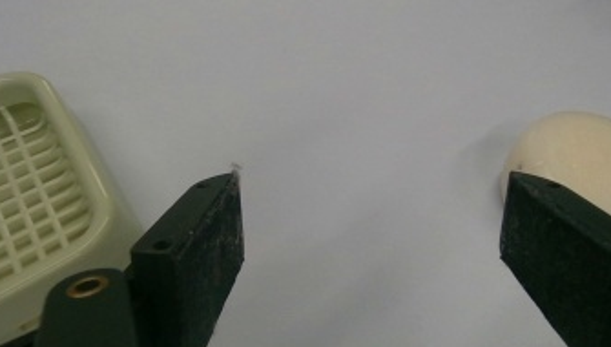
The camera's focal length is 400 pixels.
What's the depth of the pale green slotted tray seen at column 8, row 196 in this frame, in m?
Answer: 0.184 m
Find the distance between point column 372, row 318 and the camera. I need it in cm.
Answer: 15.9 cm
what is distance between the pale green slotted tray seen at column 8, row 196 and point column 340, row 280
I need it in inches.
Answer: 6.0 in
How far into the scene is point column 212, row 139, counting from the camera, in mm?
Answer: 219 mm
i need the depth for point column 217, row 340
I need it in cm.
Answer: 15.7 cm
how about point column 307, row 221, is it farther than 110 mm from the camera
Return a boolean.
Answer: true
